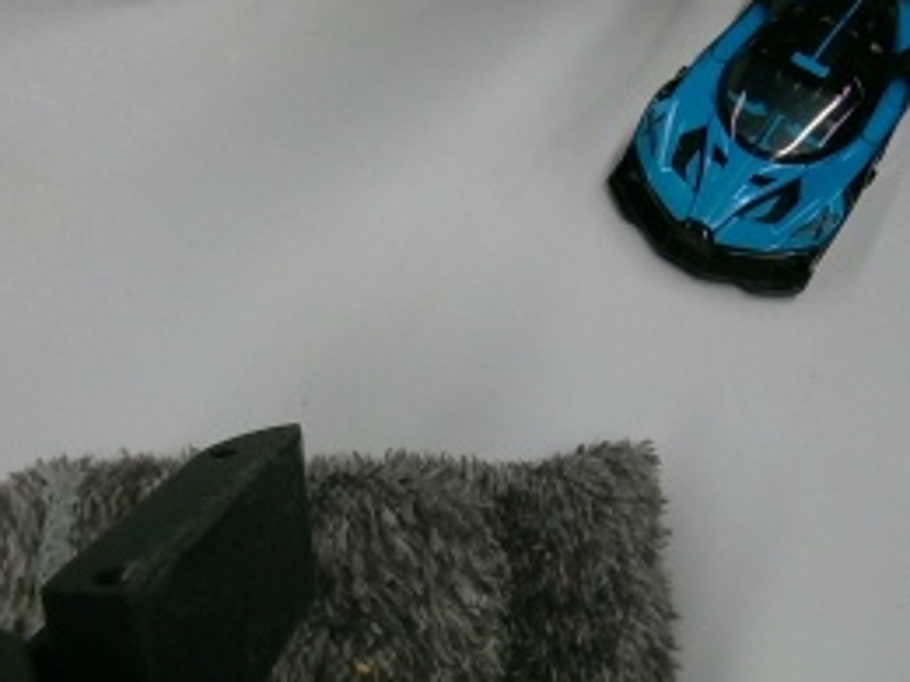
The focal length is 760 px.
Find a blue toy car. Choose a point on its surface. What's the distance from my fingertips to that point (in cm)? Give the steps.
Where the fingertips would meet: pixel (618, 463), depth ≈ 11.4 cm
Blue toy car: pixel (740, 176), depth ≈ 21.6 cm
Ahead = object depth − fingertip depth = 21.6 − 11.4 = 10.2 cm
Right of the fingertips ≈ 4.3 cm
Down from the fingertips ≈ -7.5 cm
Straight-line distance = √(ahead² + right² + down²) = √(10.2² + 4.3² + (-7.5)²) = 13.4 cm
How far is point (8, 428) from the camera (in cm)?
17.3
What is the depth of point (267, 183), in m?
0.22
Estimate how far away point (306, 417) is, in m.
0.18
